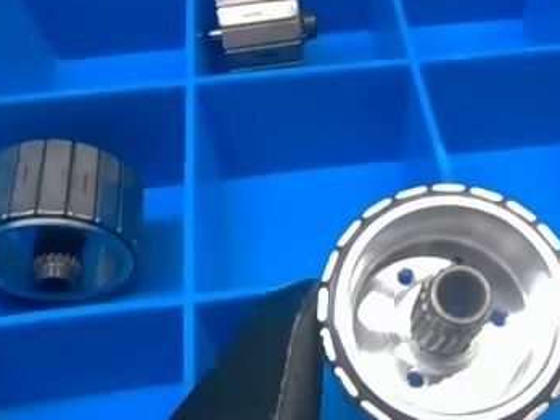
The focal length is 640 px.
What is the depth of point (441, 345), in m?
0.10
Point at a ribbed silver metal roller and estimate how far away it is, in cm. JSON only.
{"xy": [58, 208], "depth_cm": 12.3}
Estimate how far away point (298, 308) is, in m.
0.09
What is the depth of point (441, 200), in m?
0.10
